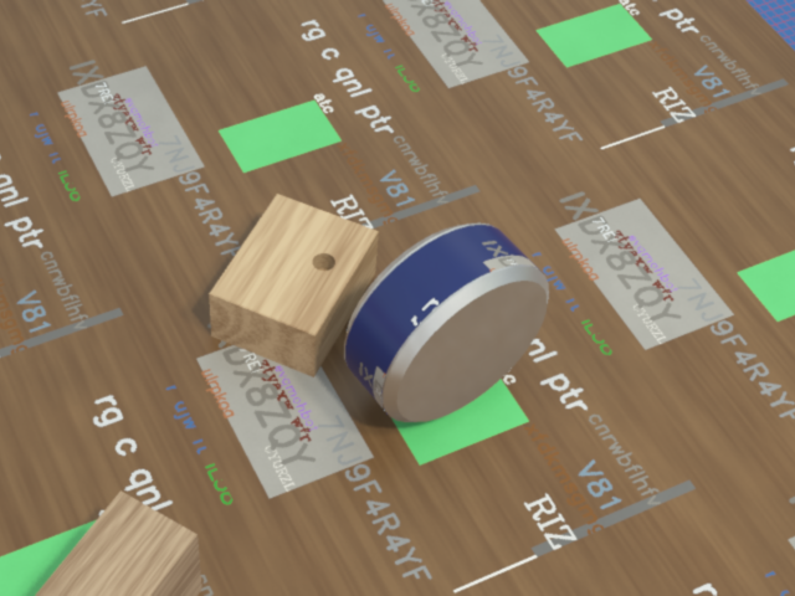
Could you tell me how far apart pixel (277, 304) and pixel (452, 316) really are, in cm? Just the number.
9

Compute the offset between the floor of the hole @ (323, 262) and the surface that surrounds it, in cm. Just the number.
1

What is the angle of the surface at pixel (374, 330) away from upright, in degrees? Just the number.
29

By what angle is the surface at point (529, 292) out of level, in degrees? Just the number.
90

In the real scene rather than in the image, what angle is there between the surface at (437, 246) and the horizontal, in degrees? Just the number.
3

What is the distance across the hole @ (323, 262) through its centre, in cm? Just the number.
1

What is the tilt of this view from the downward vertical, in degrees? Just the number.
39

